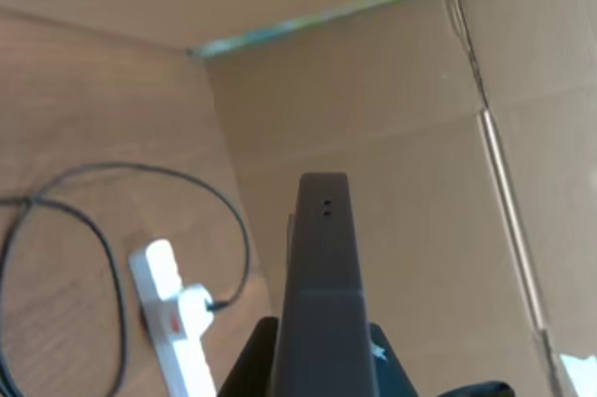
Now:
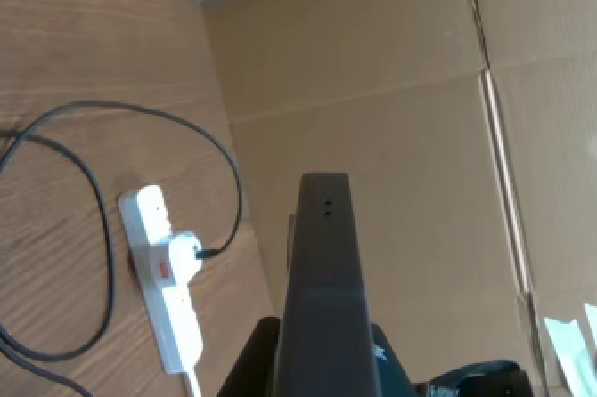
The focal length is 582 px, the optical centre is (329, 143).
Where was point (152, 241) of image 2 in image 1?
[162, 296]
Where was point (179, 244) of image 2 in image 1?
[189, 298]
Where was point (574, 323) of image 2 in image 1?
[592, 358]
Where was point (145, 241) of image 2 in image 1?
[155, 296]
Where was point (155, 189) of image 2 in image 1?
[164, 244]
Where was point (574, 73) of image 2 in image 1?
[571, 108]
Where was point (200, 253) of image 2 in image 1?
[210, 306]
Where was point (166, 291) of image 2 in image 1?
[178, 345]
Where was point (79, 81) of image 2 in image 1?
[88, 143]
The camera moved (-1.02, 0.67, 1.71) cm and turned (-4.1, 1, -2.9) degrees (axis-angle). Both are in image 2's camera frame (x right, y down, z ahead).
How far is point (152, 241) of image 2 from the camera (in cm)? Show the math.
Same point in image 1: (162, 296)
Lens distortion: small
Corrected for the turn = (162, 296) rotated by (4.1, -1, 2.9) degrees = (147, 244)
Disparity in x = 147 - 152 = -5 px, too small to triangulate
Depth by eye: about 61.3 cm
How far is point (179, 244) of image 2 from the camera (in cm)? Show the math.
Same point in image 1: (189, 298)
Lens distortion: small
Corrected for the turn = (189, 298) rotated by (4.1, -1, 2.9) degrees = (174, 247)
Disparity in x = 174 - 179 = -5 px, too small to triangulate
Depth by eye: about 61.0 cm
